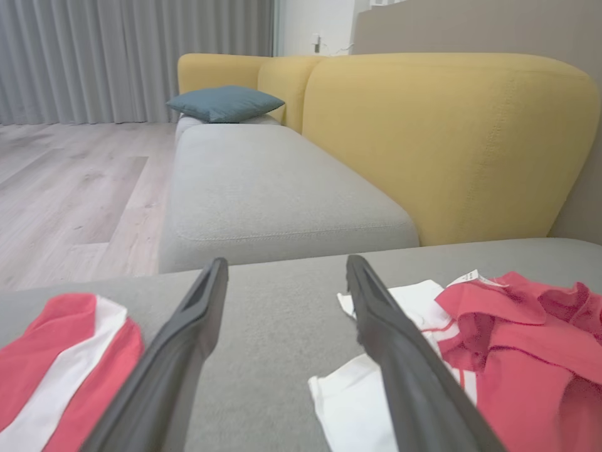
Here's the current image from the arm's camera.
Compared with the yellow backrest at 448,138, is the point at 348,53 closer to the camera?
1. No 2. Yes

1.

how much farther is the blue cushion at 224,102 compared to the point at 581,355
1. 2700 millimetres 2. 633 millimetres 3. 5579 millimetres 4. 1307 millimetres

4.

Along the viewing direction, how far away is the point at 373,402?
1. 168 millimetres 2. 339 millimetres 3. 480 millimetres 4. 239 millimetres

4.

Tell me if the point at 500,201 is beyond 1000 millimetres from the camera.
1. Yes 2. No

2.

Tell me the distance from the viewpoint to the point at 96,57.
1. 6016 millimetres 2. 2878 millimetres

2.

